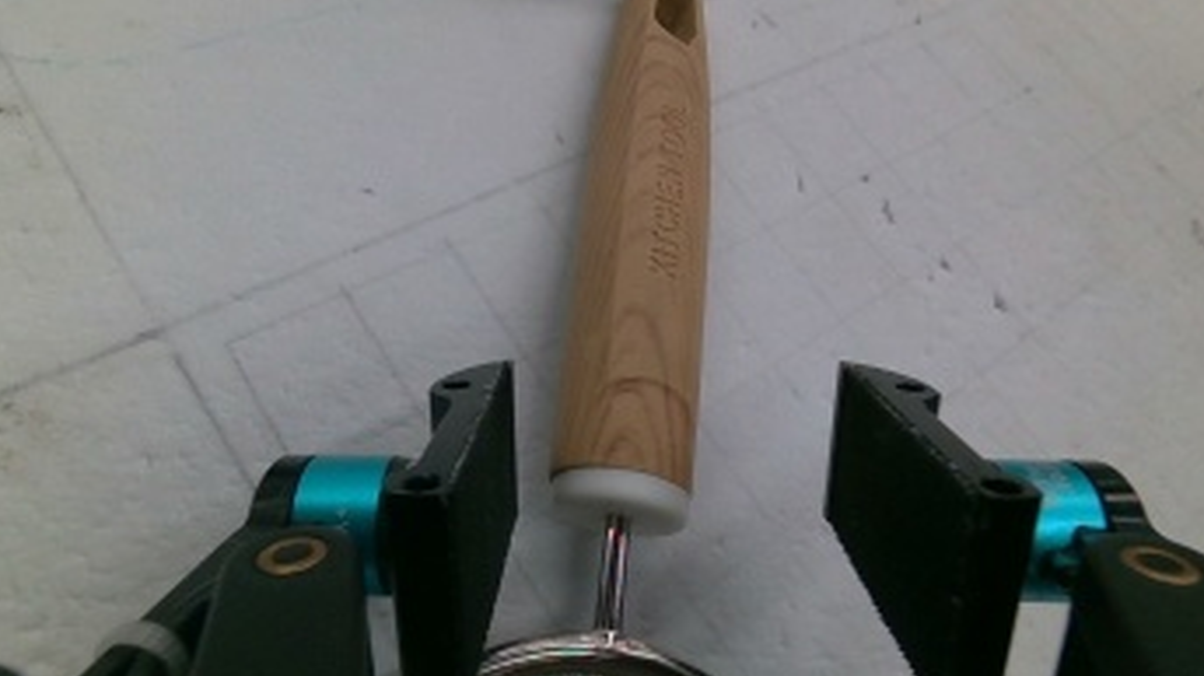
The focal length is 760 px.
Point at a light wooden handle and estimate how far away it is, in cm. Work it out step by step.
Pixel: (649, 267)
Edge pixels: (580, 241), (705, 252)
Size in pixels = sqrt((705 - 580)^2 + (252 - 241)^2) = 125 px
Actual size ≈ 2.1 cm
Depth = focal length * actual size / size in pixels = 760 * 2.1 / 125 = 12.8 cm
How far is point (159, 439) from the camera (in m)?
0.10
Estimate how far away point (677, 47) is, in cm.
14.5
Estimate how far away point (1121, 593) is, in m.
0.06
